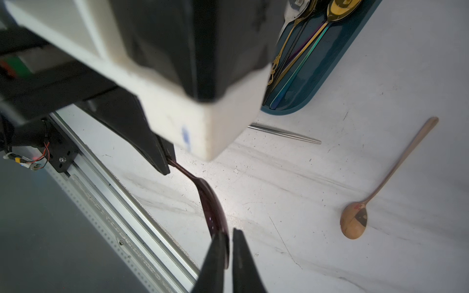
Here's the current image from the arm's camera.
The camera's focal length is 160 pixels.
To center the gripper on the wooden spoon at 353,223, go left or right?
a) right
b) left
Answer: a) right
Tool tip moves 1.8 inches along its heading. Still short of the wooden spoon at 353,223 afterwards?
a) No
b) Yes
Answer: b) Yes
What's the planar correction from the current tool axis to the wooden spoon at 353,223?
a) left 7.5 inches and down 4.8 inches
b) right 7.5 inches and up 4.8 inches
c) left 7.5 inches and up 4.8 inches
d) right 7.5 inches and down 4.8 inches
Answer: d) right 7.5 inches and down 4.8 inches
